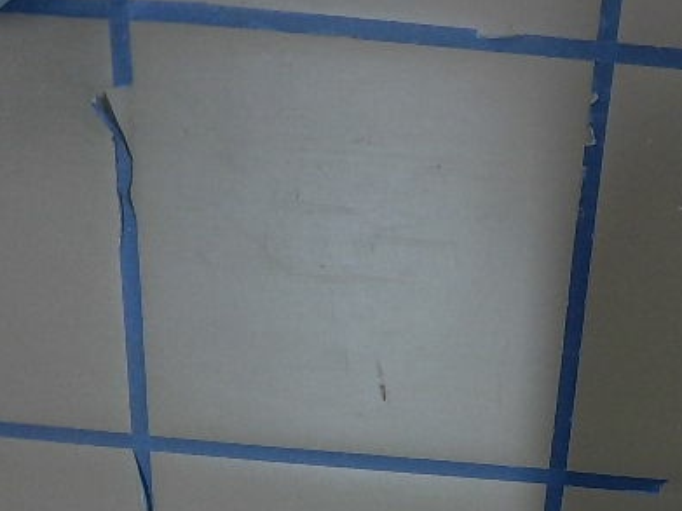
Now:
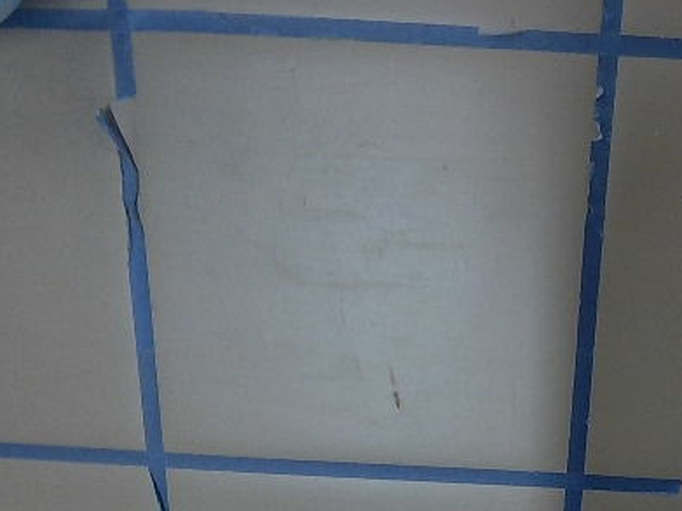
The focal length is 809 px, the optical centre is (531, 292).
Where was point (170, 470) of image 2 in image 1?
[154, 453]
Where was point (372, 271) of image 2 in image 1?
[363, 266]
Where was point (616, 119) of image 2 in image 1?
[610, 125]
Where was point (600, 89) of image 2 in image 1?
[595, 95]
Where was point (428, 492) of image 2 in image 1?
[411, 485]
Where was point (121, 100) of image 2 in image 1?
[117, 88]
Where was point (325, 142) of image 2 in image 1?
[320, 136]
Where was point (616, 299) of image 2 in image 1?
[603, 301]
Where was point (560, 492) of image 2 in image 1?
[542, 488]
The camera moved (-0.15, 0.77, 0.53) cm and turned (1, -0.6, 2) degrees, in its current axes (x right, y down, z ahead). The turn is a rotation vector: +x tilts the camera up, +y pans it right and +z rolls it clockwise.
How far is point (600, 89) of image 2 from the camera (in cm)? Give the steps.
Same point in image 1: (595, 95)
Lens distortion: small
Corrected for the turn = (595, 95) rotated by (-1, 0.6, -2) degrees = (597, 107)
Shift in y = 107 - 89 = 18 px
Pixels from centre = 107 - 292 = -185 px
Depth = (focal length * move down - pixels from centre * move ahead) / shift = (809 * 0.77 - (-185) * 0.53) / 18 = (622.93 - (-98.05)) / 18 = 720.98 / 18 = 40.1 cm
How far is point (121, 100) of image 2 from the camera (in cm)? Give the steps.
Same point in image 1: (117, 88)
Lens distortion: small
Corrected for the turn = (117, 88) rotated by (-1, 0.6, -2) degrees = (123, 118)
Shift in y = 118 - 100 = 18 px
Pixels from centre = 118 - 292 = -174 px
Depth = (focal length * move down - pixels from centre * move ahead) / shift = (809 * 0.77 - (-174) * 0.53) / 18 = (622.93 - (-92.22)) / 18 = 715.15 / 18 = 39.7 cm
